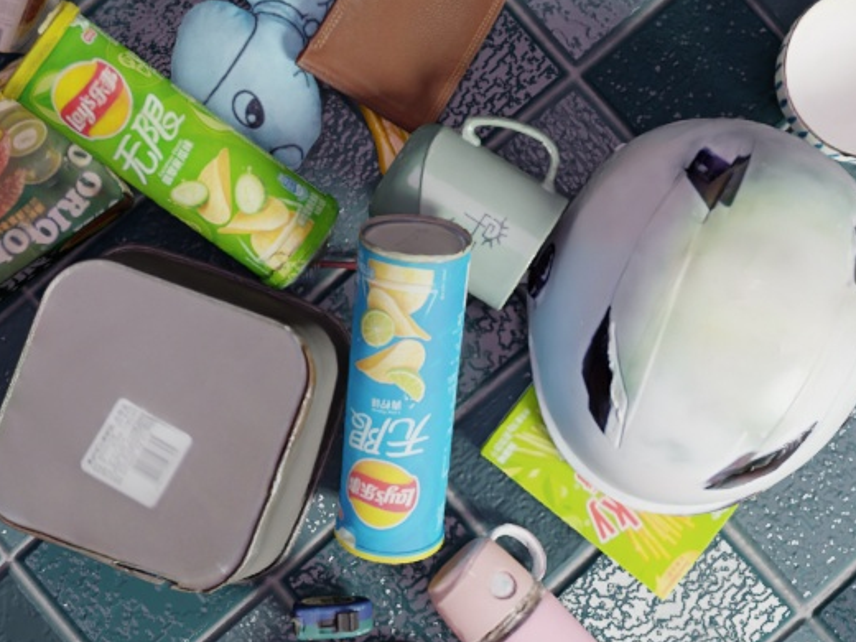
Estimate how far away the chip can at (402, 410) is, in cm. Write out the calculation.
Opposite edges: (418, 216), (385, 564)
Real span across the view ~ 21.7 cm
Apparent span = sqrt((418 - 385)**2 + (564 - 216)**2) = 350 px
Focal length ~ 1510 px
Depth = focal length * real span / apparent span = 1510 * 21.7 / 350 = 93.6 cm
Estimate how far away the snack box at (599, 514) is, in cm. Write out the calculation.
Opposite edges: (512, 406), (701, 555)
Real span across the view ~ 15.9 cm
Apparent span = sqrt((701 - 512)**2 + (555 - 406)**2) = 241 px
Depth = focal length * real span / apparent span = 1510 * 15.9 / 241 = 99.6 cm
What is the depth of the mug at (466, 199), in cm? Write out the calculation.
Opposite edges: (403, 145), (545, 243)
Real span across the view ~ 11.0 cm
Apparent span = sqrt((545 - 403)**2 + (243 - 145)**2) = 173 px
Depth = focal length * real span / apparent span = 1510 * 11.0 / 173 = 96.0 cm
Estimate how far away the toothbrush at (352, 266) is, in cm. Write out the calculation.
Opposite edges: (316, 263), (523, 275)
Real span across the view ~ 13.9 cm
Apparent span = sqrt((523 - 316)**2 + (275 - 263)**2) = 207 px
Depth = focal length * real span / apparent span = 1510 * 13.9 / 207 = 101.4 cm
